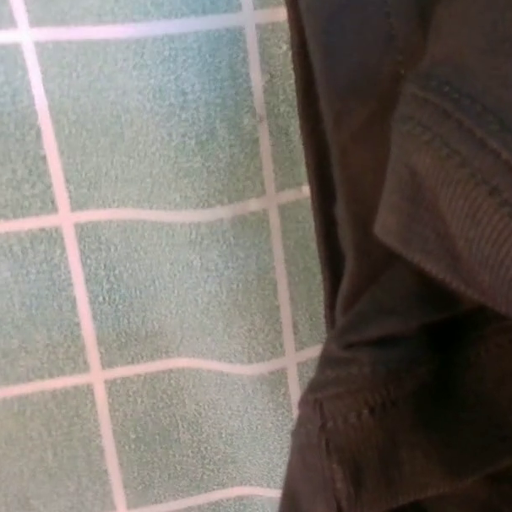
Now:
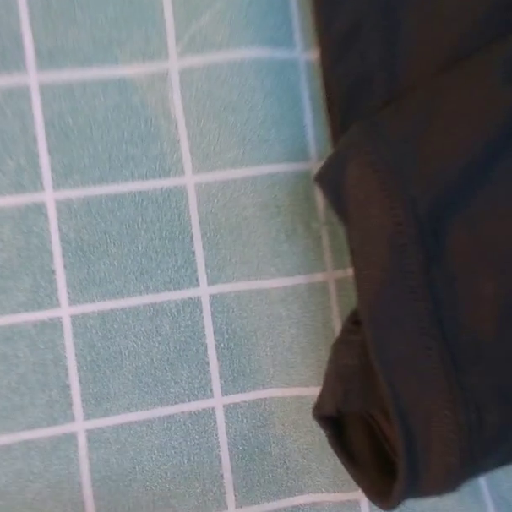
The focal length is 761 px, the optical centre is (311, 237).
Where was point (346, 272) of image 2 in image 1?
[301, 192]
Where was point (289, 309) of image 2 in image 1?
[204, 257]
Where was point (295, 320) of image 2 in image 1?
[212, 266]
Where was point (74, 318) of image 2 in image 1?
out of view
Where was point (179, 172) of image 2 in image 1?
[6, 22]
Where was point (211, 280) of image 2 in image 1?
[77, 203]
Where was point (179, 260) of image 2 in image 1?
[19, 171]
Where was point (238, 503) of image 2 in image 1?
[128, 501]
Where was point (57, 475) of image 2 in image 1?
out of view
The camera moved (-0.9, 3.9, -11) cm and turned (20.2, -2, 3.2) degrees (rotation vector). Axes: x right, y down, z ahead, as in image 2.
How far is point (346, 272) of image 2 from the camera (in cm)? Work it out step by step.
Match in image 1: (301, 192)
Lens distortion: small
Corrected for the turn = (301, 192) rotated by (-20.2, 2, -3.2) degrees = (333, 467)
Parallax in y = 467 - 272 = 195 px
Pixels from centre = 467 - 237 = 230 px
Depth = (focal length × move down - pixels from centre × move ahead) / parallax = (761 × 3.9 - 230 × (-11)) / 195 = (2967.9 - (-2530)) / 195 = 5497.9 / 195 = 28.2 cm
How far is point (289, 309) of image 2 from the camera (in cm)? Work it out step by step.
Match in image 1: (204, 257)
Lens distortion: small
Corrected for the turn = (204, 257) rotated by (-20.2, 2, -3.2) degrees = (233, 545)
Parallax in y = 545 - 309 = 236 px
Pixels from centre = 545 - 237 = 308 px
Depth = (focal length × move down - pixels from centre × move ahead) / parallax = (761 × 3.9 - 308 × (-11)) / 236 = (2967.9 - (-3388)) / 236 = 6355.9 / 236 = 26.9 cm
